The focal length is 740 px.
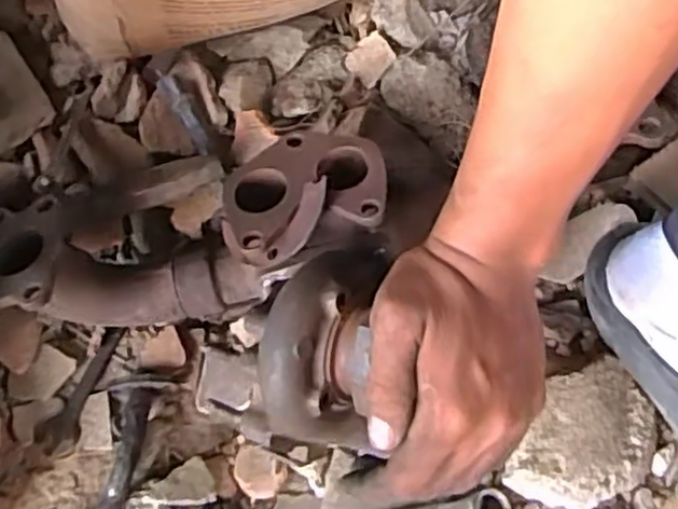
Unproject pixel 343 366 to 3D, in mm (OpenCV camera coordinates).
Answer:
(2, 59, 428)

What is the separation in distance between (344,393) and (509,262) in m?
0.133

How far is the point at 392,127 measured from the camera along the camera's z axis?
0.585 m

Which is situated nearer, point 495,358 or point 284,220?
point 495,358

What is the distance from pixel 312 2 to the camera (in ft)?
1.774

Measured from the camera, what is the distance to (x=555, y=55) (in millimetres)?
260

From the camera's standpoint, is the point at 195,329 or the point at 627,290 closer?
the point at 627,290

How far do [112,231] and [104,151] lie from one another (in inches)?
2.52

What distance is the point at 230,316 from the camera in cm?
55.5

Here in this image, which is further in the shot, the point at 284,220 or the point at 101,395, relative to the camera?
the point at 101,395

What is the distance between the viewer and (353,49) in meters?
0.591

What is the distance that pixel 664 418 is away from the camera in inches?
20.07

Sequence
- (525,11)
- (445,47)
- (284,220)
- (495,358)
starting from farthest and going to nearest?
1. (445,47)
2. (284,220)
3. (495,358)
4. (525,11)

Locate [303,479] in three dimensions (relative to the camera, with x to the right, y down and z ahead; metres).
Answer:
(-0.024, 0.147, 0.527)

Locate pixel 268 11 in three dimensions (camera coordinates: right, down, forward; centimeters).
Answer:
(-5.3, -18.4, 53.5)

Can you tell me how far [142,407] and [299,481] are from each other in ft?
0.388

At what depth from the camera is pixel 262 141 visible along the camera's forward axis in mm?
574

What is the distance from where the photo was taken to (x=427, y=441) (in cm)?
34.6

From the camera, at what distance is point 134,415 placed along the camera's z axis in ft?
1.734

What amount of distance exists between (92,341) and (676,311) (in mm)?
395

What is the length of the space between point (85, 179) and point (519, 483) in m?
0.396

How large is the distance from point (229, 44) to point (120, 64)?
9.2cm

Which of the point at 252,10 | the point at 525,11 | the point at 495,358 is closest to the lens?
the point at 525,11
